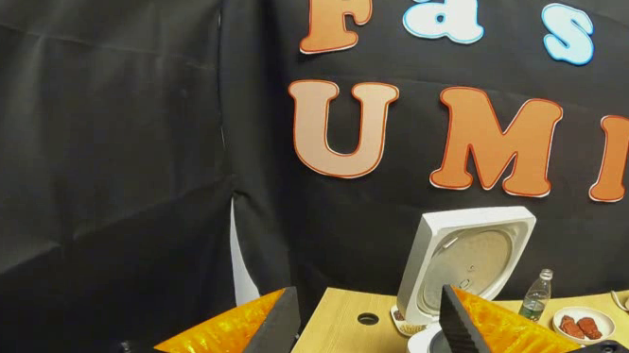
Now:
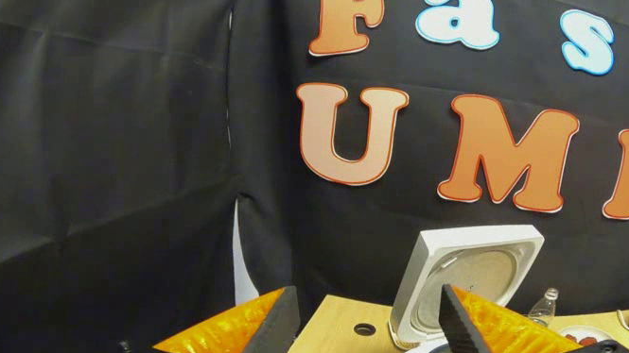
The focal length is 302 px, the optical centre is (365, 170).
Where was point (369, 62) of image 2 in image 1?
[358, 58]
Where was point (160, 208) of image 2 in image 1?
[160, 208]
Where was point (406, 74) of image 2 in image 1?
[395, 68]
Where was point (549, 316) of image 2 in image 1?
[545, 298]
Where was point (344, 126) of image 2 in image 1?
[337, 121]
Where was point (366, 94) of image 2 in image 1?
[357, 90]
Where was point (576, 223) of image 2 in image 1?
[564, 206]
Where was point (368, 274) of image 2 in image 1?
[367, 265]
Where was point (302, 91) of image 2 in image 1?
[294, 88]
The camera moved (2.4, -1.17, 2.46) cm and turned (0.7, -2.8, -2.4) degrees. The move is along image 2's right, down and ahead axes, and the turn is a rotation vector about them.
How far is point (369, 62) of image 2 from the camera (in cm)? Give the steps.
Same point in image 1: (358, 58)
Lens distortion: too large to triangulate
Depth by eye ≈ 75.7 cm
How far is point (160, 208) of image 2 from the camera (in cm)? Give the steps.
Same point in image 1: (160, 208)
Lens distortion: too large to triangulate
Depth by eye ≈ 57.4 cm
